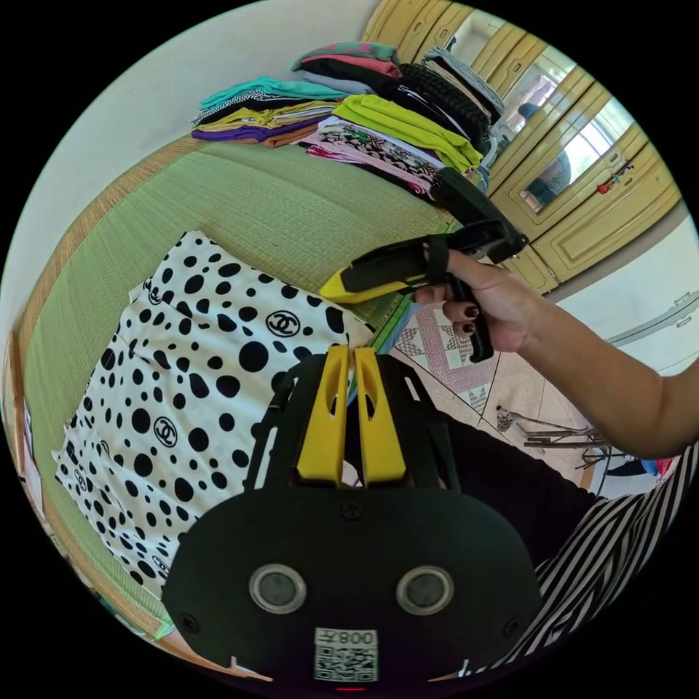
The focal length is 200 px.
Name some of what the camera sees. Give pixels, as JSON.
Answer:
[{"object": "white polka dot short sleeve", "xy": [182, 378]}, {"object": "coarse woven green straw mat", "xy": [277, 211]}]

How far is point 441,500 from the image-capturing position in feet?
0.155

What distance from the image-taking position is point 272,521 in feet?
0.139

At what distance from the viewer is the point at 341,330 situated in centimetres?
24.9

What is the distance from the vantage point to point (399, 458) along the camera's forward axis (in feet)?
0.214

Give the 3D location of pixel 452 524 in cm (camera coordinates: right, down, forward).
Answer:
(2.8, 4.7, 4.1)

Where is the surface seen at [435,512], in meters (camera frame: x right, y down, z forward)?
(0.024, 0.044, 0.045)

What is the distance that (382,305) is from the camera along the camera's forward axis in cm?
27.6

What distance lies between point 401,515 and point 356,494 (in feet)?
0.047

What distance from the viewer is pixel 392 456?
6.6cm

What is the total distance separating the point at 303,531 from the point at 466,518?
0.045 metres

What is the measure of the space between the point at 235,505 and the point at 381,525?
4.2 cm

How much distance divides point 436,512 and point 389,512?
14 mm

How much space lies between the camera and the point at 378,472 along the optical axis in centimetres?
6.2

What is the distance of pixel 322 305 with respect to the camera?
25.0 cm
